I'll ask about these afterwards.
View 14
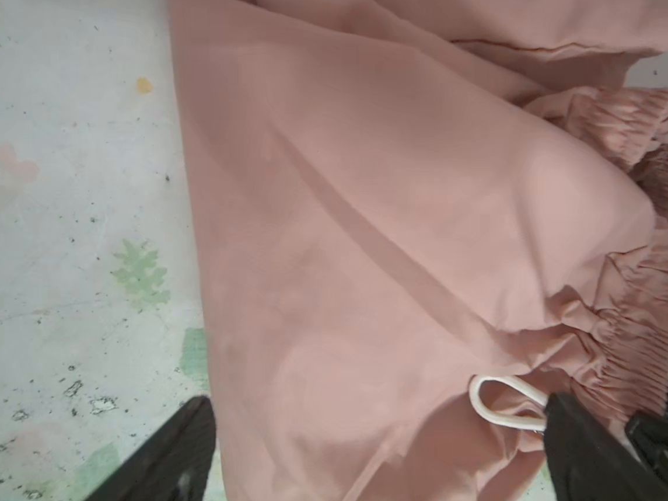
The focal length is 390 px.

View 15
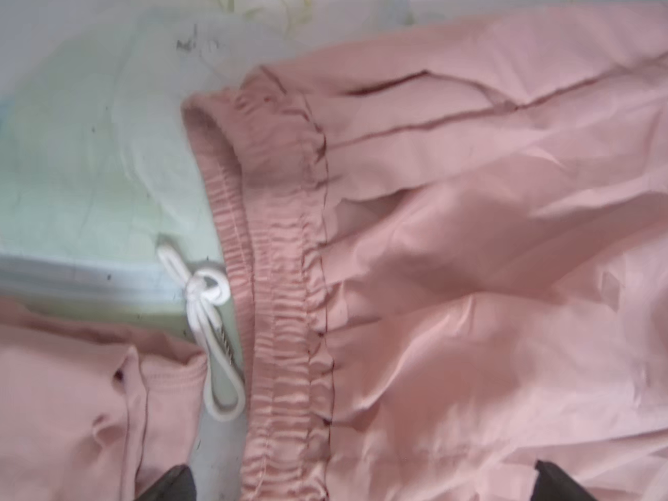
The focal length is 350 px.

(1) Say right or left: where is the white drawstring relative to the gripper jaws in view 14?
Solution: right
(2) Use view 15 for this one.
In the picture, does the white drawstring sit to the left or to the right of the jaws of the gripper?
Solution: left
